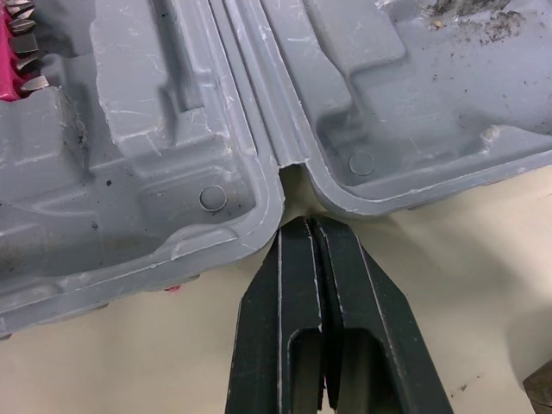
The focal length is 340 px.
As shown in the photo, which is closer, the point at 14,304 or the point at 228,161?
the point at 14,304

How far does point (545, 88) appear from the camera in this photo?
114mm

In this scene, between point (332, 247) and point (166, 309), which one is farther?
point (166, 309)

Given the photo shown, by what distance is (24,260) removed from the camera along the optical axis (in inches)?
3.74

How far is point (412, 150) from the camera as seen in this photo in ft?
0.343

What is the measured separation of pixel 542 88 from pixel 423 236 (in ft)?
0.223

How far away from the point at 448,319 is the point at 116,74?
0.399 feet

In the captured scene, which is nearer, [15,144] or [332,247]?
[332,247]

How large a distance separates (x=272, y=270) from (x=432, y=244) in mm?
64

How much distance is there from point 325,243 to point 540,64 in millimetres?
110

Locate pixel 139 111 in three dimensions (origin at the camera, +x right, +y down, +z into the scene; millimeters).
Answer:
(-37, -27, 93)

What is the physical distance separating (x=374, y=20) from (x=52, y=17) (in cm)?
11.1

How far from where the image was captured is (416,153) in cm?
10.4

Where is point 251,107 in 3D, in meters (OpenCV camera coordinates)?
(-0.006, -0.027, 0.089)

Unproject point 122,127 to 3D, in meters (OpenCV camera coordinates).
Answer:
(-0.042, -0.022, 0.091)

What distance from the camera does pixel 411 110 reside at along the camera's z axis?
11.0 cm

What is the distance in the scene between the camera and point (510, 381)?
0.321 feet

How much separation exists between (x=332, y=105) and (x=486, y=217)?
0.214 feet

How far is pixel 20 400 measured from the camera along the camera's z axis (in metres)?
0.088

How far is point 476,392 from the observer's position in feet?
0.317

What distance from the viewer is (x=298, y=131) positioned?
8.6 centimetres
